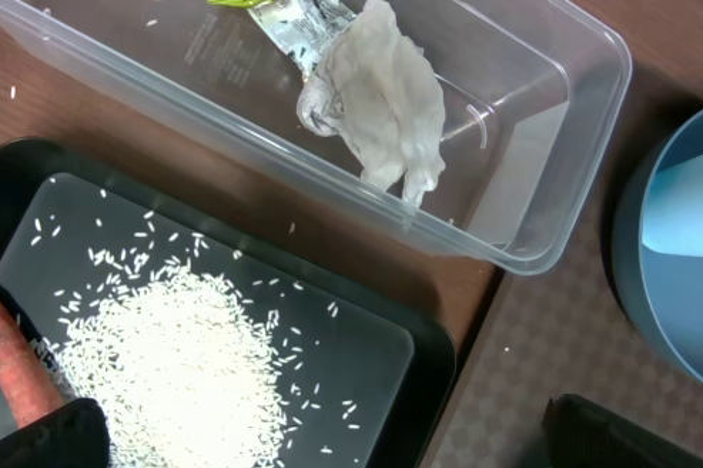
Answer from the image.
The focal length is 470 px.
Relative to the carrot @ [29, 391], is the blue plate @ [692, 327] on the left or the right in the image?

Right

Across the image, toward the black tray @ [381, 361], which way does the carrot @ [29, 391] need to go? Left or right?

Right

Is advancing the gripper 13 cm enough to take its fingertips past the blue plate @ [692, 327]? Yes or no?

No

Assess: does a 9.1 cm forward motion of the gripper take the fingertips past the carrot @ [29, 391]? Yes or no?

No

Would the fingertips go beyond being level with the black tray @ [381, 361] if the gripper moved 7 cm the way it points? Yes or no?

No

